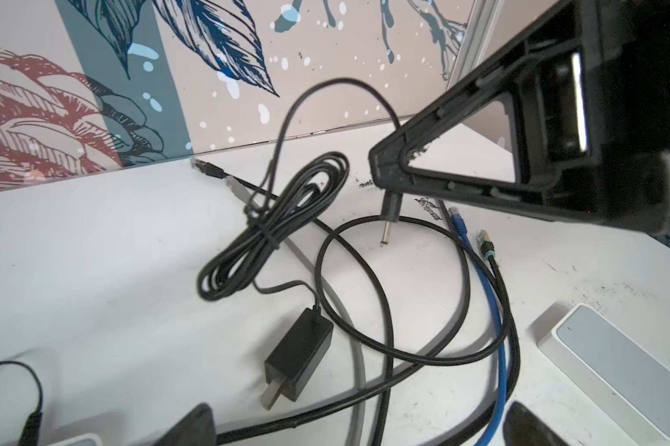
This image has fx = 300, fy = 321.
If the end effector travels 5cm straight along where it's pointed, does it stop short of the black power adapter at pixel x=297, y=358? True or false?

True.

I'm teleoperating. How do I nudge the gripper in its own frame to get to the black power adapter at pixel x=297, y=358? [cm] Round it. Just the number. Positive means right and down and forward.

(-4, 7, 9)

